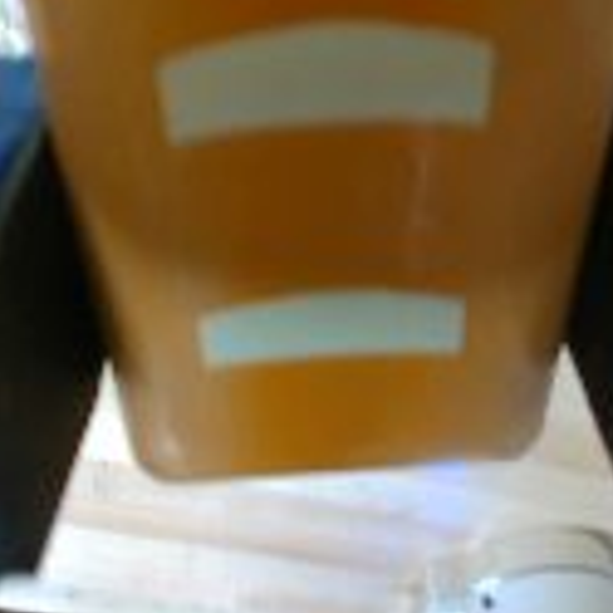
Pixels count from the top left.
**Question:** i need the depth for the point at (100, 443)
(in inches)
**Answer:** 13.9 inches.

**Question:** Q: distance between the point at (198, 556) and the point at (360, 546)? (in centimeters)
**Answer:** 11.5 centimeters.

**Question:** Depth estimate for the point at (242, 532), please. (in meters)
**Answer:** 0.415 meters.

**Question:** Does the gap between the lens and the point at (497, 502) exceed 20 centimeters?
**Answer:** Yes.

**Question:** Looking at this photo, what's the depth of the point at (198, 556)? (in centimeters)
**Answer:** 43.4 centimeters.

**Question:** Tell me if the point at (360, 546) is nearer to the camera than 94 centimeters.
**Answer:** Yes.

